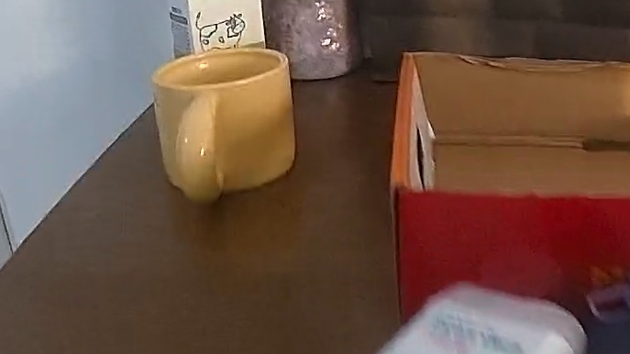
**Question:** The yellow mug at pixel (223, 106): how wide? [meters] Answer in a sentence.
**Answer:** A grasp on the yellow mug at pixel (223, 106) requires a jaw opening of about 0.091 m.

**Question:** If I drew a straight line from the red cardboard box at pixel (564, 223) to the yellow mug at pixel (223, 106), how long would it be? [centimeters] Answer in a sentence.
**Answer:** The Euclidean distance from the red cardboard box at pixel (564, 223) to the yellow mug at pixel (223, 106) measures 23.4 cm.

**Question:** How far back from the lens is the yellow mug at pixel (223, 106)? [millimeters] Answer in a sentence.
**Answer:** The yellow mug at pixel (223, 106) lies at roughly 415 mm from the camera.

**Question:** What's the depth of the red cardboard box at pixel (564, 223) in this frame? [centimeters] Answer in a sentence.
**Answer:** Looking through the camera, the red cardboard box at pixel (564, 223) is about 29.4 cm away.

